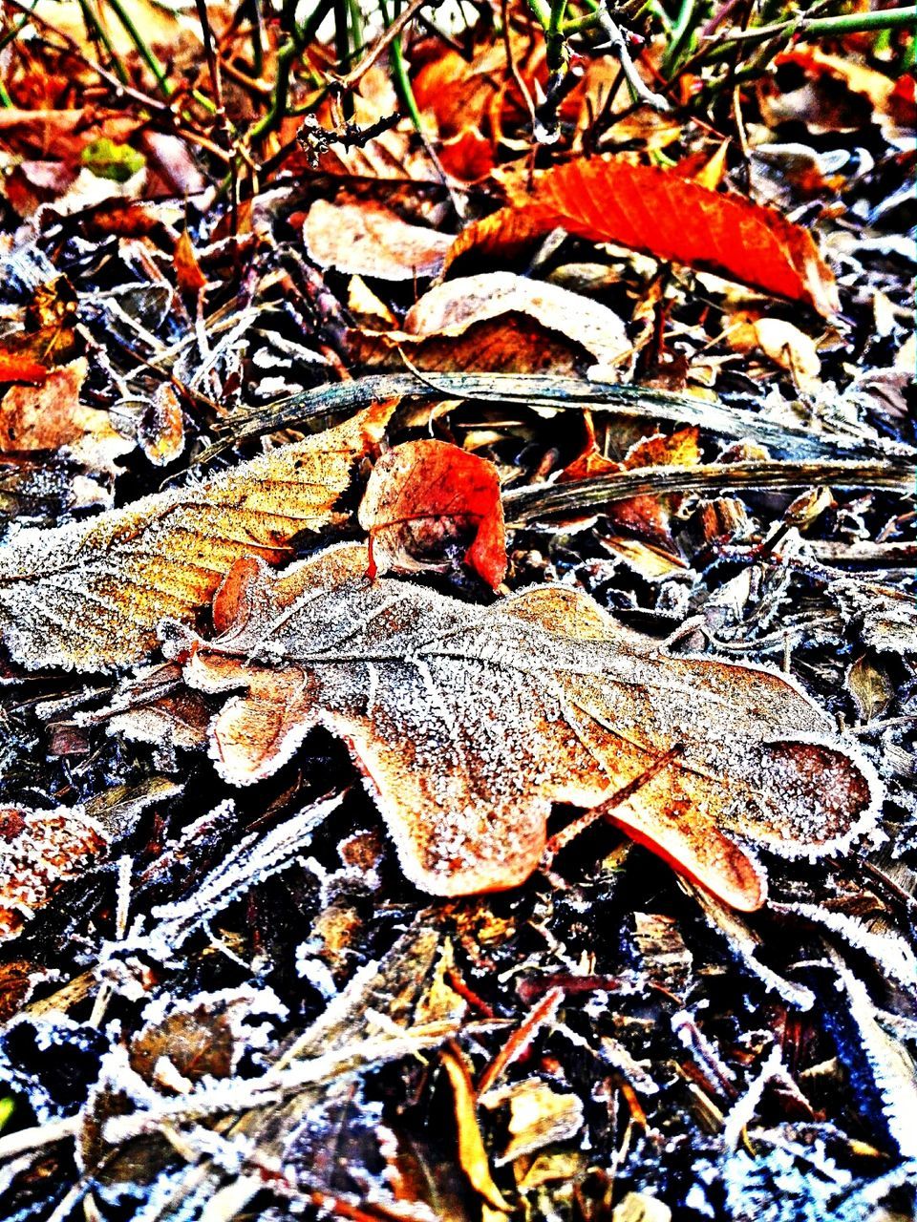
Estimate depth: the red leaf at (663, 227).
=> around 242 mm
